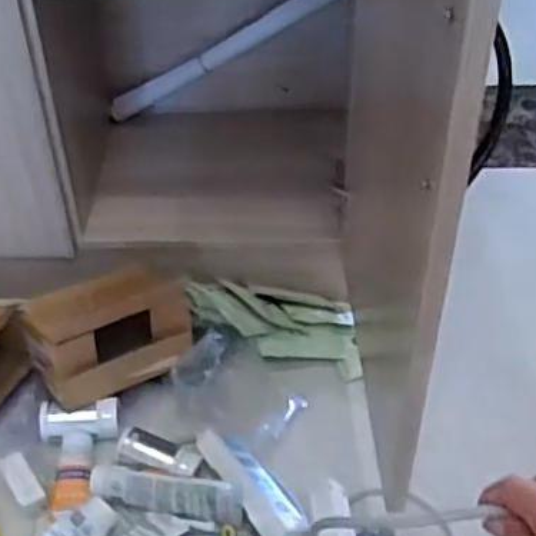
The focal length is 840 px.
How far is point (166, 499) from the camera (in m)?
0.925
